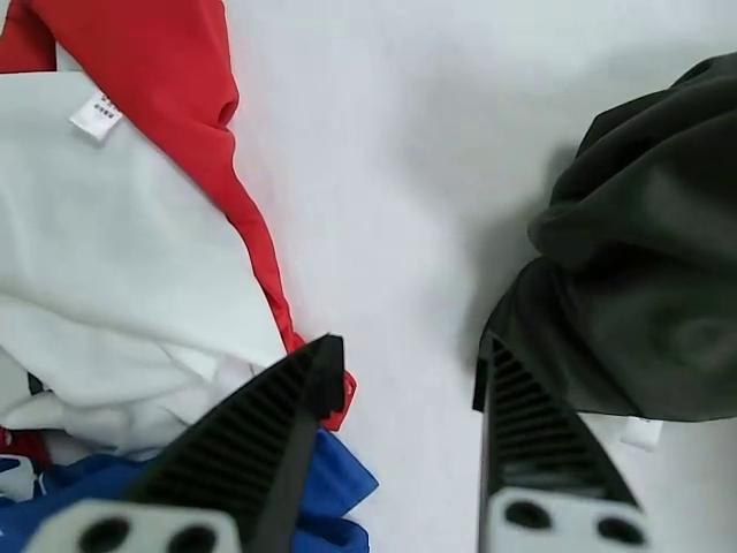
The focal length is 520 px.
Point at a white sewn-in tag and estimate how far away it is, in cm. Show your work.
Position in the image: (98, 115)
Opposite edges: (84, 130), (112, 103)
Span in the image = sqrt((112 - 84)^2 + (130 - 103)^2) = 39 px
Physical span: about 1.5 cm
Depth = focal length * physical span / span in the image = 520 * 1.5 / 39 = 20.0 cm
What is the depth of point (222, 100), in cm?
20.6
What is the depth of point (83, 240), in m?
0.195
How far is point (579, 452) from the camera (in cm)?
9.0
